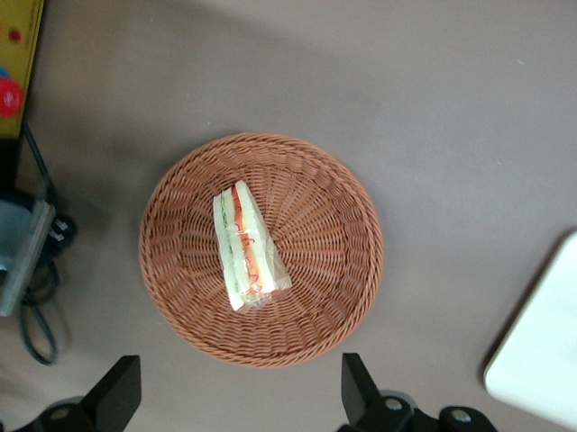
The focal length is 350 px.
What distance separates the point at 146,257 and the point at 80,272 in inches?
5.53

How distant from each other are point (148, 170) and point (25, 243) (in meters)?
0.160

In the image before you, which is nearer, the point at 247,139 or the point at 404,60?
the point at 247,139

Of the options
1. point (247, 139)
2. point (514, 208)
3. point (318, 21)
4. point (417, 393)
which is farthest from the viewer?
point (417, 393)

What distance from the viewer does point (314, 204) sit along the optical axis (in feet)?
1.446

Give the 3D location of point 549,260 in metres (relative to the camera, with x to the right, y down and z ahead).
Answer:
(0.345, 0.054, 0.463)

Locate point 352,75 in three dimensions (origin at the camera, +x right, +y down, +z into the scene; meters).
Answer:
(0.074, -0.177, 0.424)

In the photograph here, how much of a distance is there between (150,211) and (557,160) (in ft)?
1.658

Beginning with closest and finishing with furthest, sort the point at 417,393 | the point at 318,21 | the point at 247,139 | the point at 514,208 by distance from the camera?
the point at 247,139, the point at 318,21, the point at 514,208, the point at 417,393

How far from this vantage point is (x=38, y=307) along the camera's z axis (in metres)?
0.498

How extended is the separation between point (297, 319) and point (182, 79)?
1.133 feet

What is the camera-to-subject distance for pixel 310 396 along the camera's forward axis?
1.688ft

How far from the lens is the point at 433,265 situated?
18.48 inches

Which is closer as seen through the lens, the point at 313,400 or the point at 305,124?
the point at 305,124

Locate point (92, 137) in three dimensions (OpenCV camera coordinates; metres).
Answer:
(-0.256, -0.108, 0.448)

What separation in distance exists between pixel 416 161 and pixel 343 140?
0.313ft

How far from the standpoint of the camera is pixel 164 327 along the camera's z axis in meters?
0.499

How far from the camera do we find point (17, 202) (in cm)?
40.3

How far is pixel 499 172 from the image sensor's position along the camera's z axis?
1.451ft

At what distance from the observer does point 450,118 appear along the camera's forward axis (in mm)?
431

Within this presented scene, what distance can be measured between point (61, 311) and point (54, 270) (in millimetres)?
65

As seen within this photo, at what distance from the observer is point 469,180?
445mm

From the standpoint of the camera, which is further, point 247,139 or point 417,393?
point 417,393
